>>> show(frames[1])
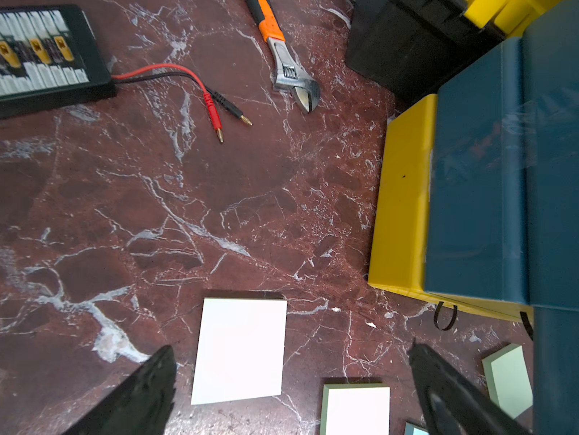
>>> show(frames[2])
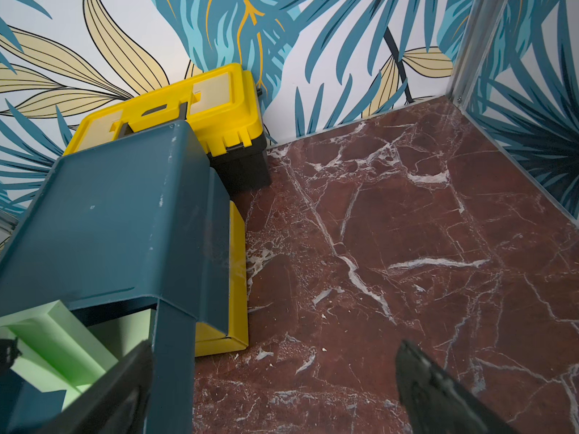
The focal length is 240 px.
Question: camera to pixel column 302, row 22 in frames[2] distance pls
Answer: 44.1 centimeters

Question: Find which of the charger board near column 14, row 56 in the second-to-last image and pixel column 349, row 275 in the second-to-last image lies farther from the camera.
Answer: Pixel column 349, row 275 in the second-to-last image

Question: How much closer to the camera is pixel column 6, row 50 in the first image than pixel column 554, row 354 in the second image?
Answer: 11.8 centimeters

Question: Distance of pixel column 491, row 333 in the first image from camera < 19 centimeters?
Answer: No

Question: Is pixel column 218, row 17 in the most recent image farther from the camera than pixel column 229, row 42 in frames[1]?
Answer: Yes

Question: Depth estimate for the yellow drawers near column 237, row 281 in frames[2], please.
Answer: 34.9 centimeters

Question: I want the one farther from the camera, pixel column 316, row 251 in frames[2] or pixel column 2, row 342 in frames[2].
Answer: Pixel column 316, row 251 in frames[2]

